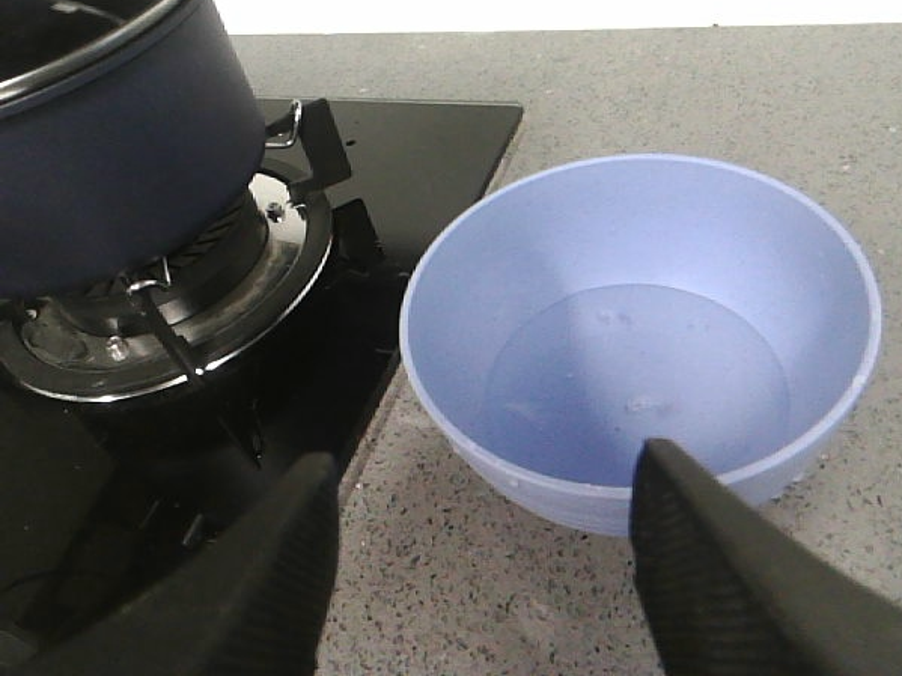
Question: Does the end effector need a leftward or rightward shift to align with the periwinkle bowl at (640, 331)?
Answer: Right.

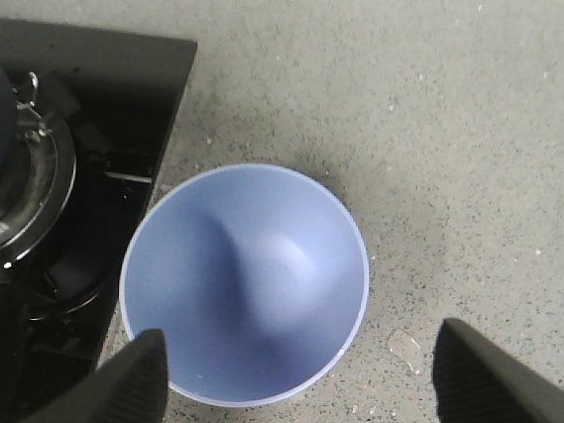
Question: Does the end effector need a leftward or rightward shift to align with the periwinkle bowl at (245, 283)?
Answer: Left.

